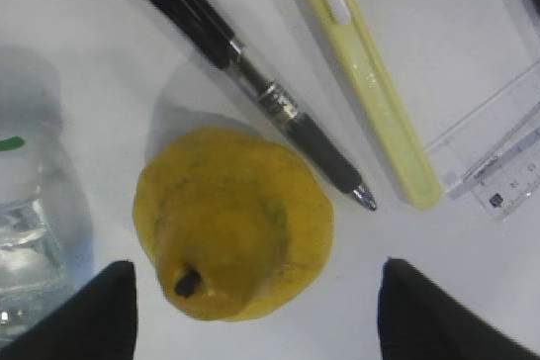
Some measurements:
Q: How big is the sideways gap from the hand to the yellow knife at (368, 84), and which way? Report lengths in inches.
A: To line the gripper up with the yellow knife at (368, 84), it needs to move 1.7 in to the right.
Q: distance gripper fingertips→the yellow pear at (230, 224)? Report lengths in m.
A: The gap between the jaw tips and the yellow pear at (230, 224) is about 0.024 m.
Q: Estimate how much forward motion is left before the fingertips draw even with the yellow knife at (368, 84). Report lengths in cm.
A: The approach depth from the fingertips to the yellow knife at (368, 84) is about 9.0 cm.
